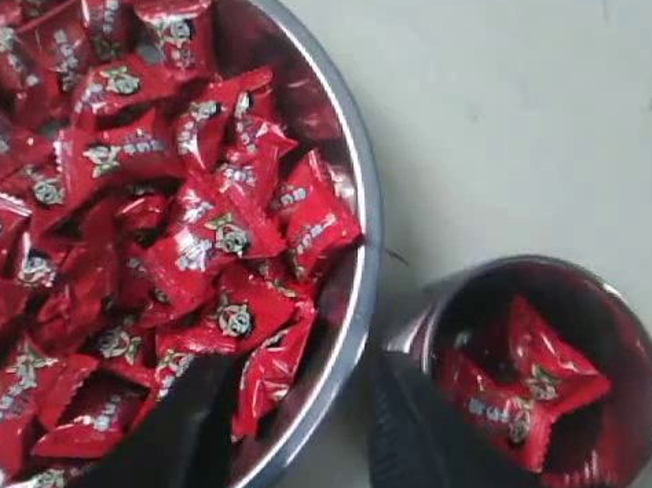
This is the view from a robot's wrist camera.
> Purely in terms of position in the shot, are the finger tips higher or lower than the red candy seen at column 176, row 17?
Lower.
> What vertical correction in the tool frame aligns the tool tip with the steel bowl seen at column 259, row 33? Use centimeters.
4.8 centimeters up.
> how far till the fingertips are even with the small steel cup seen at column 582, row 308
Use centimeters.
Approximately 7.3 centimeters.
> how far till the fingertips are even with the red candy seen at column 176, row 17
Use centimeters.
Approximately 17.2 centimeters.
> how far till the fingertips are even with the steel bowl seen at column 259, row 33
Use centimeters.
Approximately 16.6 centimeters.
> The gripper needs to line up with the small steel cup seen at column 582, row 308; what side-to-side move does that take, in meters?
0.081 meters to the right.
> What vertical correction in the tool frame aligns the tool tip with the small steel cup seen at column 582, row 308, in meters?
0.021 meters down.
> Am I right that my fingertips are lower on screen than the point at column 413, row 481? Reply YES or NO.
NO.
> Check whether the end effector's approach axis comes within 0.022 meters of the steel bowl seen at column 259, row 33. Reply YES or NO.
NO.
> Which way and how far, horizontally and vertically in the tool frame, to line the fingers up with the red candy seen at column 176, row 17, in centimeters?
4.8 centimeters to the left, then 5.3 centimeters up.
